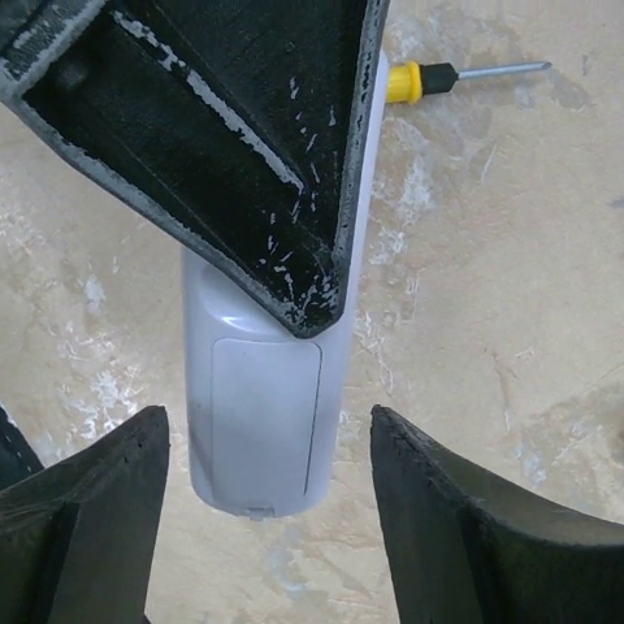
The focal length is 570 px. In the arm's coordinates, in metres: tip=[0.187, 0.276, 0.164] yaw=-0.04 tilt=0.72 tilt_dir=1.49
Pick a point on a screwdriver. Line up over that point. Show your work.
Screwdriver: pixel (417, 81)
Spot straight below the gripper: (269, 418)
Offset right in the image: about 0.072 m
Offset up in the image: about 0.127 m
Image right, in the arm's axes = (cos(yaw), sin(yaw)) = (cos(-0.04), sin(-0.04)) = (0.999, -0.040)
Image up, in the arm's axes = (-sin(yaw), cos(yaw)) = (0.040, 0.999)
Move = offset right * image right + offset up * image up = 0.072 * (0.999, -0.040) + 0.127 * (0.040, 0.999) = (0.077, 0.124) m
Goal = tip + move = (0.187, 0.276) + (0.077, 0.124) = (0.264, 0.400) m
Length of the move = sqrt(0.077^2 + 0.124^2) = 0.146 m
Lined up before the move (within 0.02 m)? 0.146 >= 0.02, so no
